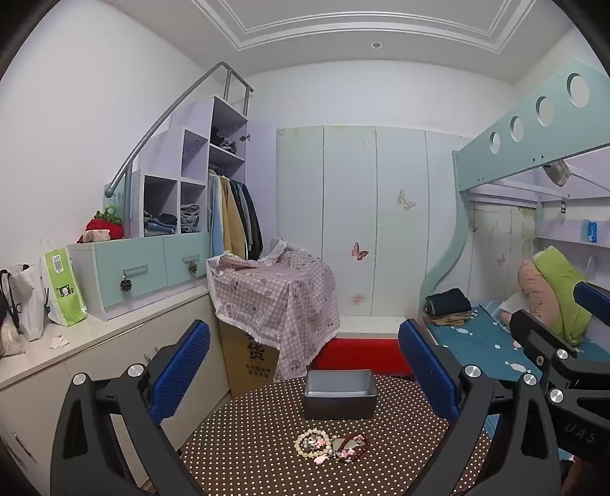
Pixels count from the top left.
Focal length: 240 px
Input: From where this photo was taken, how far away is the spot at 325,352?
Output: 149.6cm.
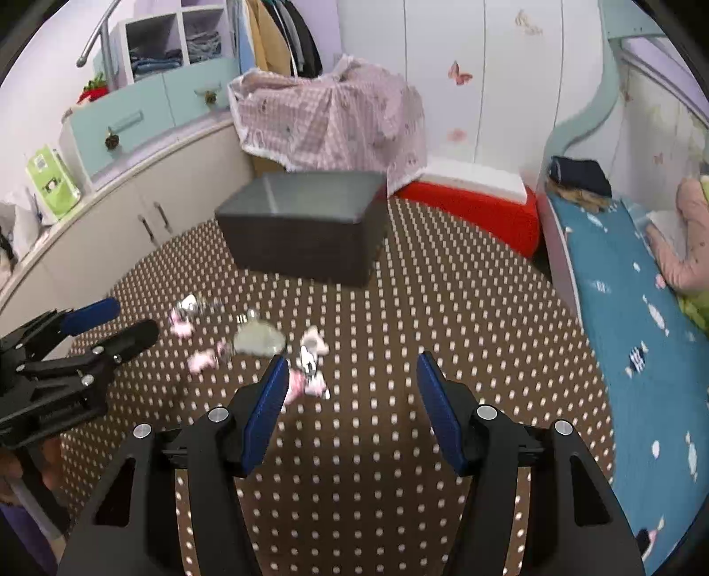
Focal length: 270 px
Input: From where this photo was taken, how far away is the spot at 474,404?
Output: 8.0cm.
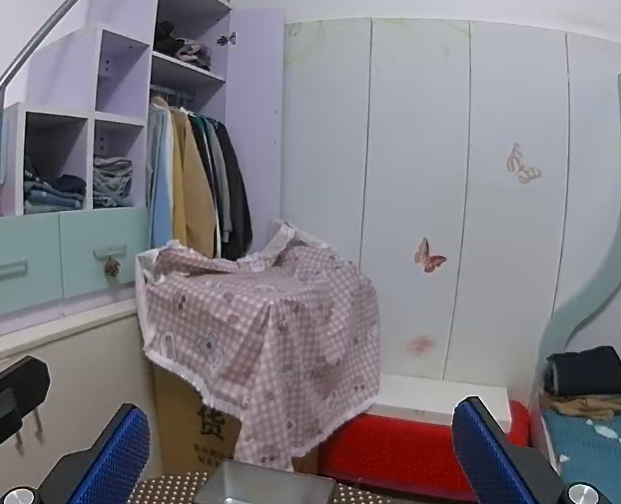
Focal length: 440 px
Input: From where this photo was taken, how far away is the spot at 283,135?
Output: 184.0cm.
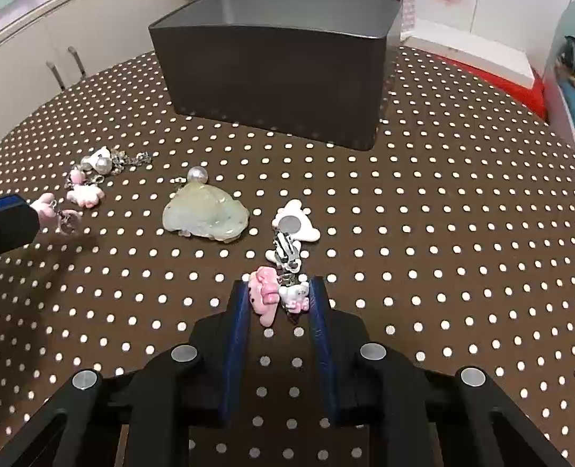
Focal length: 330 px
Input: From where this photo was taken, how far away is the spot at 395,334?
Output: 12.1cm.
